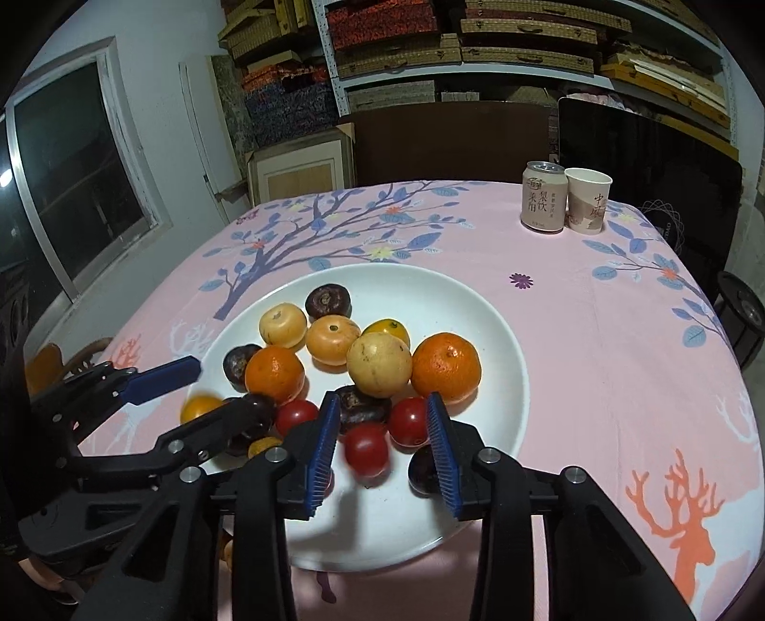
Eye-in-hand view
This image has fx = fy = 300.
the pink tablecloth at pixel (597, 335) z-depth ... 212 millimetres
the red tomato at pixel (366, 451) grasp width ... 23 millimetres
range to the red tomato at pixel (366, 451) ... 143 millimetres
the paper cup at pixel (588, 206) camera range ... 298 millimetres
